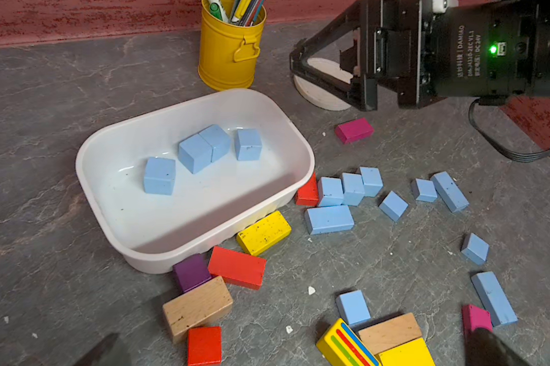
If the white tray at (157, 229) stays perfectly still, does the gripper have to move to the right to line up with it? No
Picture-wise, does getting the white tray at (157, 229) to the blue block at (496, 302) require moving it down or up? Down
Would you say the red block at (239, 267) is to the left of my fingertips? Yes
